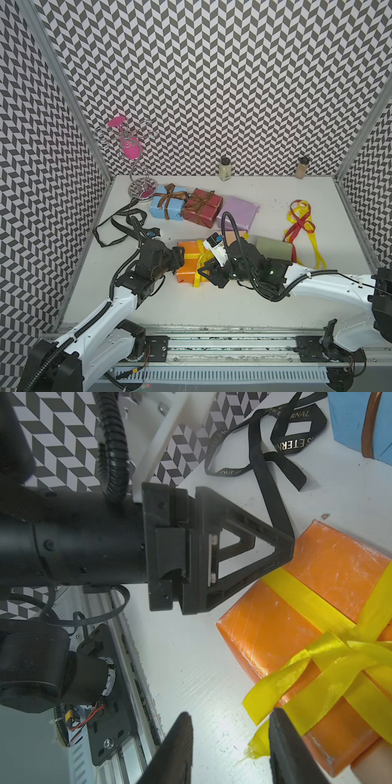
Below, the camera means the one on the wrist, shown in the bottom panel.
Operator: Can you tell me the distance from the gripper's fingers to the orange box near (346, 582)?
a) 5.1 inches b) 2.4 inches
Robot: a
